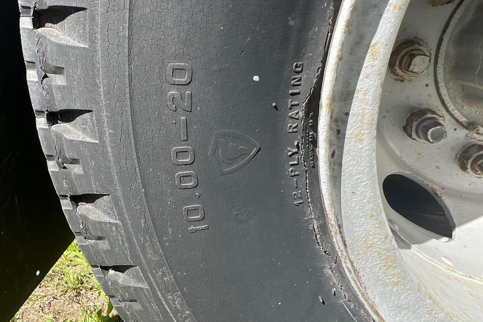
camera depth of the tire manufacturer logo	49.1 cm
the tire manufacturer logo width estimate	4.3 cm
